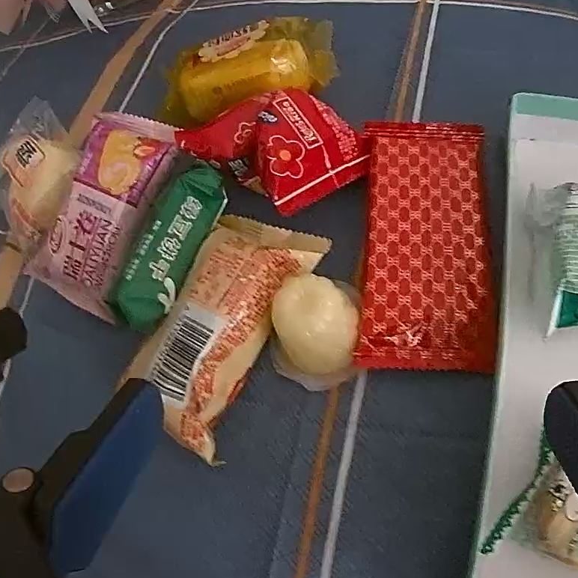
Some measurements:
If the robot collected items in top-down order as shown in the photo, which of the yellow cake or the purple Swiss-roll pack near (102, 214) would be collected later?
The purple Swiss-roll pack.

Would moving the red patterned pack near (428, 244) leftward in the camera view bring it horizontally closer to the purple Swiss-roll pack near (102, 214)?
Yes.

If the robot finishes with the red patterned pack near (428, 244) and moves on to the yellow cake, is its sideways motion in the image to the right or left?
Left.

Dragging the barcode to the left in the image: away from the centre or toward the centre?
Away from the centre.

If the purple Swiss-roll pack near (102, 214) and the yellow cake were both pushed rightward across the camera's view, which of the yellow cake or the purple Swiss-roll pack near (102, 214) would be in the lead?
The yellow cake.

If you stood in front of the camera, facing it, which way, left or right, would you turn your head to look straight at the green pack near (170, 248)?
Right.

